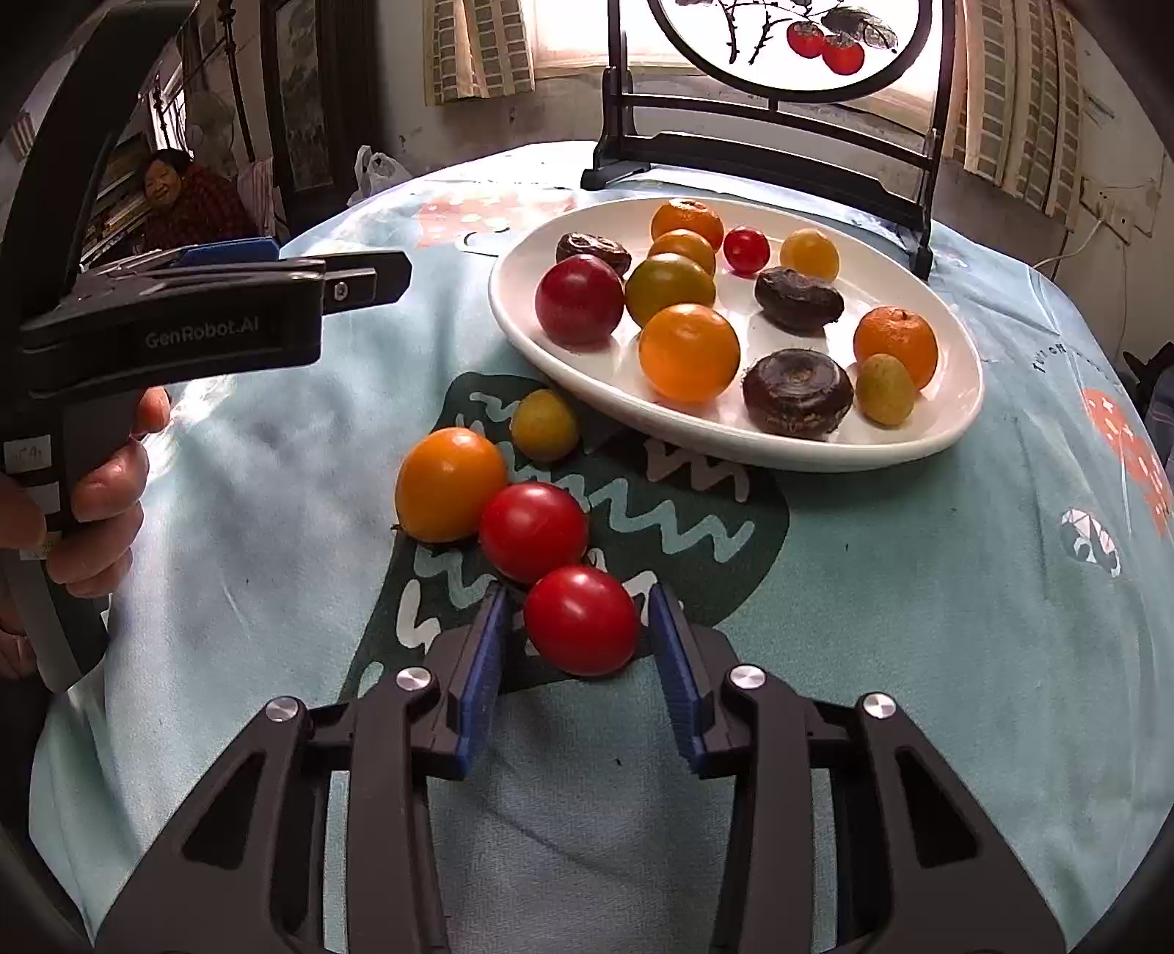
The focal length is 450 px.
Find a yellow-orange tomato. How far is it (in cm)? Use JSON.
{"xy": [450, 475], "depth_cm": 13.2}
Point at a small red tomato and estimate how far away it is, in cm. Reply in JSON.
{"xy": [580, 617], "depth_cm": 10.6}
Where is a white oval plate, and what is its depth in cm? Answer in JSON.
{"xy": [955, 382], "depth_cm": 15.4}
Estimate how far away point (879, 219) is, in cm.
40.0
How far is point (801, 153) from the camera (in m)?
0.735
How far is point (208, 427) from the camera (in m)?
0.198
